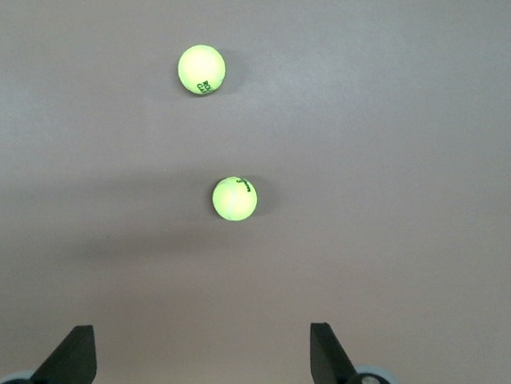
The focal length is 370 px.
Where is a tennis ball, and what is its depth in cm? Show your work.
Location: (200, 62)
Edge pixels: (184, 52), (218, 86)
Apparent size = sqrt((218 - 184)^2 + (86 - 52)^2) = 48 px
Physical size: about 6.5 cm
Distance = focal length * physical size / apparent size = 370 * 6.5 / 48 = 50.1 cm
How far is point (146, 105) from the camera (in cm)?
56.8
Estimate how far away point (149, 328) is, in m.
0.646
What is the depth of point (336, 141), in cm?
57.1
